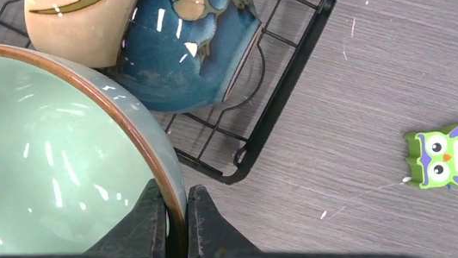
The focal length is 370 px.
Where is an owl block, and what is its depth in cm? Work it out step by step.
Pixel: (452, 156)
Endpoints: (450, 126), (457, 185)
Apparent size = sqrt((457 - 450)**2 + (185 - 126)**2) = 59 px
True size ~ 5.1 cm
Depth = focal length * true size / apparent size = 370 * 5.1 / 59 = 32.0 cm
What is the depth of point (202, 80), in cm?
23.0
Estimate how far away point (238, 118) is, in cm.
33.7
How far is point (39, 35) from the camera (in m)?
0.243
